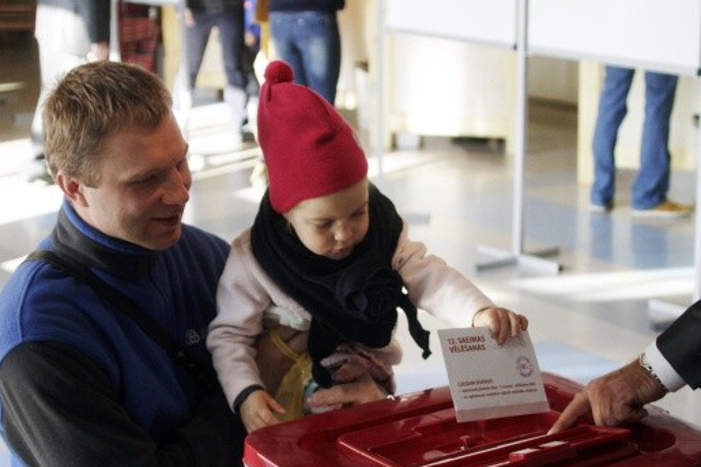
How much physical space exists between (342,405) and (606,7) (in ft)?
12.2

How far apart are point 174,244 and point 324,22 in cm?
558

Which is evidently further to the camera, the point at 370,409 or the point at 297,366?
the point at 297,366

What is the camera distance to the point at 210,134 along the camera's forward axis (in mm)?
9596

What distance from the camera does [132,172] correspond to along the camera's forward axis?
1.98 metres

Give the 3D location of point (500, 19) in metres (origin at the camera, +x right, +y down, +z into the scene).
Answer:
(0.64, -0.91, 6.13)

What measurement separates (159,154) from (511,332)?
54cm

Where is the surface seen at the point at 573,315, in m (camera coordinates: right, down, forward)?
(0.85, 0.31, 5.44)

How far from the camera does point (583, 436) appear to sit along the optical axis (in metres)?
1.77

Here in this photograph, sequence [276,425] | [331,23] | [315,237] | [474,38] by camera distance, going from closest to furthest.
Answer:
[276,425]
[315,237]
[474,38]
[331,23]

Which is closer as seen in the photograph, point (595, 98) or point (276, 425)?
point (276, 425)

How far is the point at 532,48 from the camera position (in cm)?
601

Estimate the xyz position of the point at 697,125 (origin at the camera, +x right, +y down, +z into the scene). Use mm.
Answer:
(1853, -574, 7652)

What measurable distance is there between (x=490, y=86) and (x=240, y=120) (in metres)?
1.72

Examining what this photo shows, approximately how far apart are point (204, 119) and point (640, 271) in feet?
15.9

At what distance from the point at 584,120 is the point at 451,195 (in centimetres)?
84

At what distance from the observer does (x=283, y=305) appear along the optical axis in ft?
7.41

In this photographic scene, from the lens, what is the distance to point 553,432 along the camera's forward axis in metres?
1.81

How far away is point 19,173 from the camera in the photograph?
8318mm

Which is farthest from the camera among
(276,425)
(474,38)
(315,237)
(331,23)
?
(331,23)

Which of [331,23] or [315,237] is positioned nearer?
[315,237]

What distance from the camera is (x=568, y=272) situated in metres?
6.05

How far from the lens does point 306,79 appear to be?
26.2 ft
